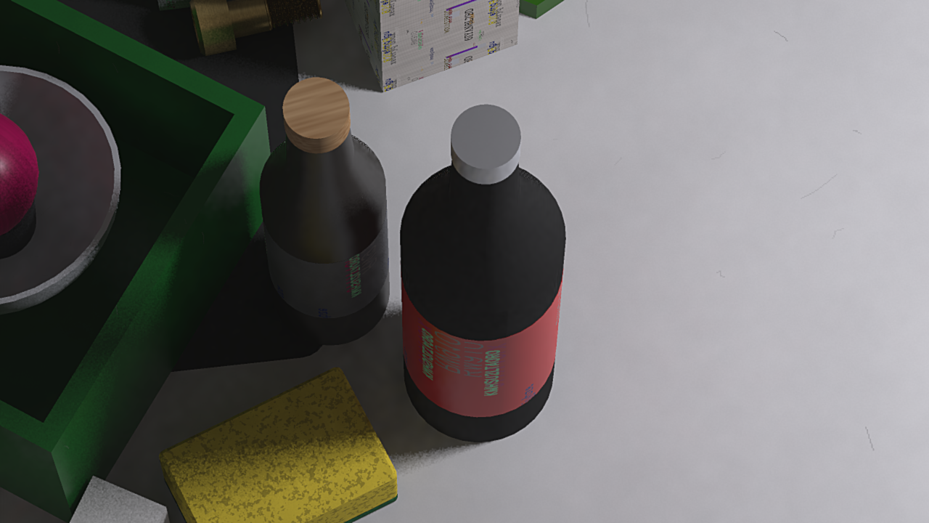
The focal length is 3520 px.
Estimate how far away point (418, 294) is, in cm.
161.2
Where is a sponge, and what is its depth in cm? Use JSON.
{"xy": [285, 461], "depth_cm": 172.2}
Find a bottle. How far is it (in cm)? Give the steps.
Location: (481, 285)
Edges: (400, 273), (562, 273)
Apparent span = 562 - 400 = 162 px
Actual span: about 7.4 cm
Distance from the camera = focal length * actual span / apparent span = 3520 * 7.4 / 162 = 160.8 cm
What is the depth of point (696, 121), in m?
1.833
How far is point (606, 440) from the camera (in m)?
1.770
